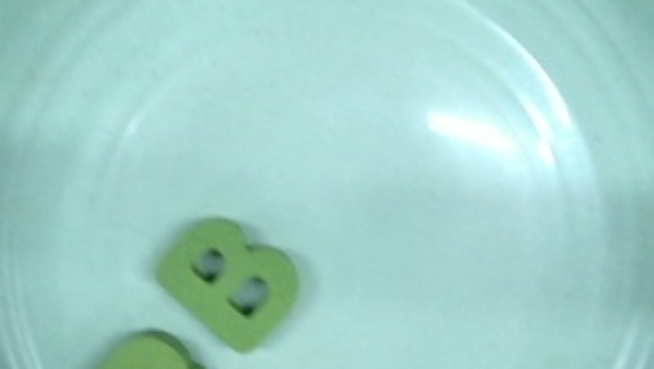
I'm wondering whether the green letter near (234,284) is less wide than 2 in. True or false?
Answer: true
Looking at this photo, what's the depth of the green letter near (234,284) in inches?
Answer: It's about 7.4 in away.
